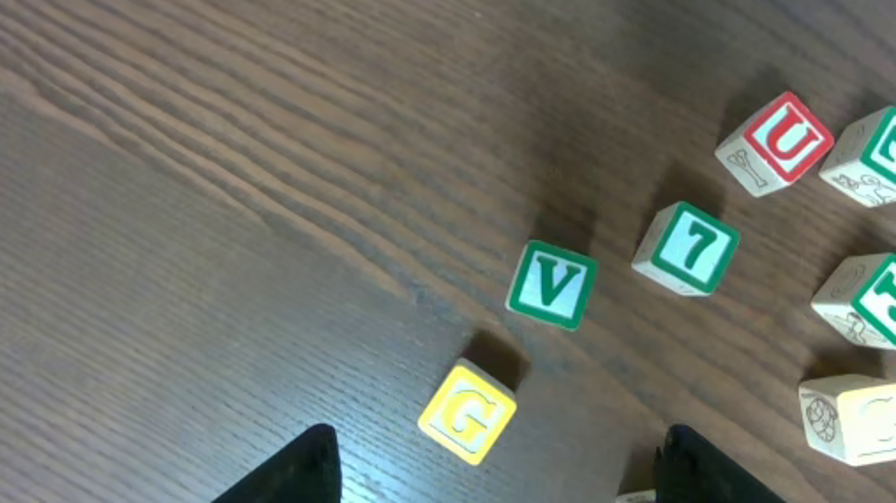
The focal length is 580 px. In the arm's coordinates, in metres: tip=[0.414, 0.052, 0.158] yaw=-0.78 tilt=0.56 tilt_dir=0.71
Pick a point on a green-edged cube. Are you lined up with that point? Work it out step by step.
Green-edged cube: at (554, 274)
Spot straight below the gripper: (475, 375)
Gap right in the picture ≈ 0.032 m
Gap up in the picture ≈ 0.040 m
Picture right, in the arm's axes = (cos(yaw), sin(yaw)) = (cos(-0.78), sin(-0.78)) = (0.711, -0.703)
Picture up, in the arm's axes = (-sin(yaw), cos(yaw)) = (0.703, 0.711)
Move = gap right * picture right + gap up * picture up = 0.032 * (0.711, -0.703) + 0.040 * (0.703, 0.711) = (0.051, 0.006) m
Goal = tip + move = (0.414, 0.052) + (0.051, 0.006) = (0.465, 0.058) m
Length of the move = sqrt(0.051^2 + 0.006^2) = 0.051 m
Lined up (within 0.02 m)? 0.051 >= 0.02, so no
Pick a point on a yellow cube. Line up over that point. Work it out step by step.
Yellow cube: at (473, 406)
Spot straight below the gripper: (475, 375)
Gap right in the picture ≈ -0.001 m
Gap up in the picture ≈ -0.013 m
Picture right, in the arm's axes = (cos(yaw), sin(yaw)) = (cos(-0.78), sin(-0.78)) = (0.711, -0.703)
Picture up, in the arm's axes = (-sin(yaw), cos(yaw)) = (0.703, 0.711)
Move = gap right * picture right + gap up * picture up = -0.001 * (0.711, -0.703) + (-0.013) * (0.703, 0.711) = (-0.010, -0.009) m
Goal = tip + move = (0.414, 0.052) + (-0.010, -0.009) = (0.404, 0.043) m
Length of the move = sqrt((-0.010)^2 + (-0.009)^2) = 0.013 m
Lined up to begin with (within 0.02 m)? 0.013 < 0.02, so yes
